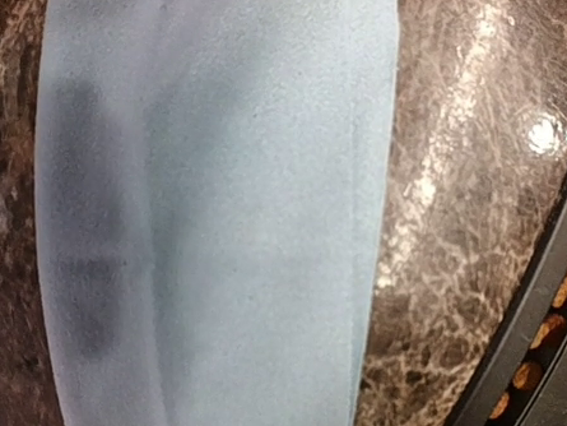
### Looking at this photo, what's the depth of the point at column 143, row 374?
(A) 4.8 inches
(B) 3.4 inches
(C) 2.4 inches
B

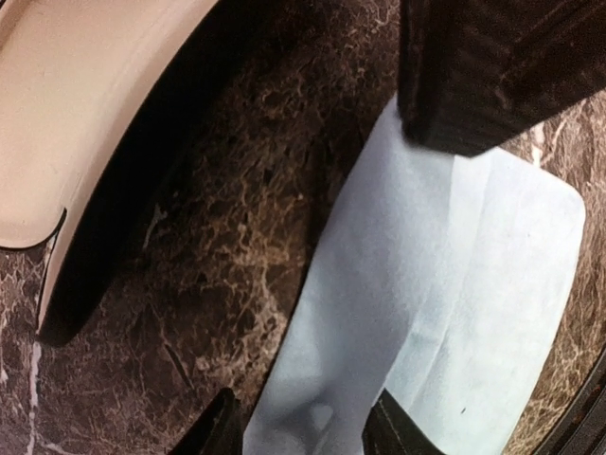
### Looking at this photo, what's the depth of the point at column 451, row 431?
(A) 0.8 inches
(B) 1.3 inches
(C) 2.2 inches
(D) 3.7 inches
D

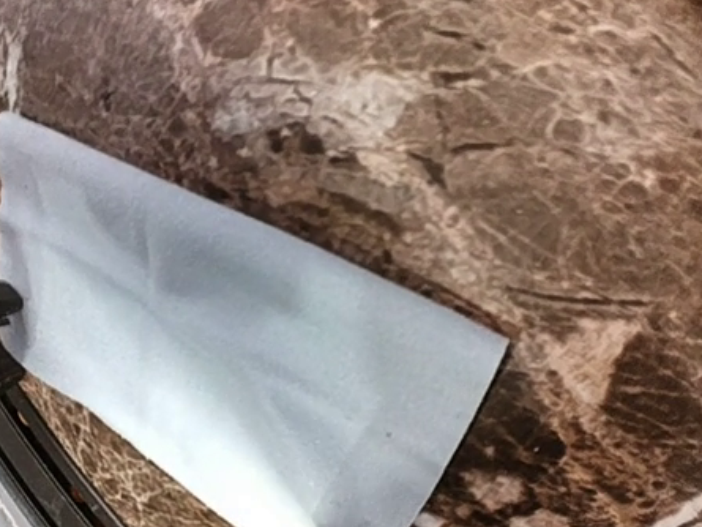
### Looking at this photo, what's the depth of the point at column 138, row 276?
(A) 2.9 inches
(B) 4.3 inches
B

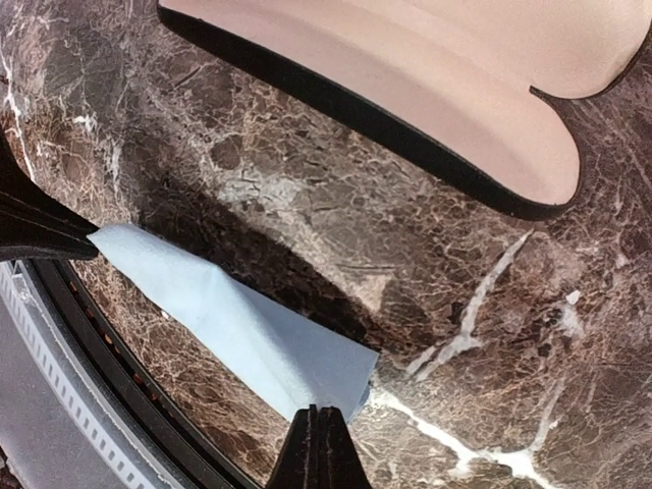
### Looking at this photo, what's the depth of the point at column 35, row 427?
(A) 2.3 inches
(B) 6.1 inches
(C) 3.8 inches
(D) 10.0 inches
D

